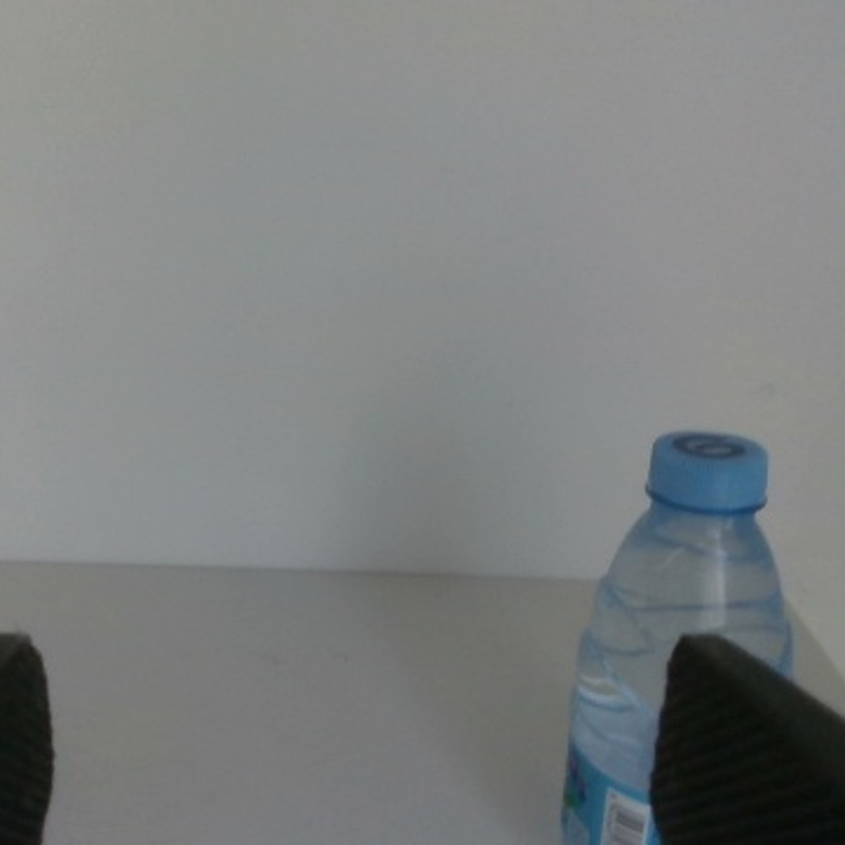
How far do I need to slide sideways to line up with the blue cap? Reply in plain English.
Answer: The side-to-side move that centers the gripper on the blue cap is 10.4 centimeters right.
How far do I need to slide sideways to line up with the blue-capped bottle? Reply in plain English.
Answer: The side-to-side move that centers the gripper on the blue-capped bottle is 10.2 centimeters right.
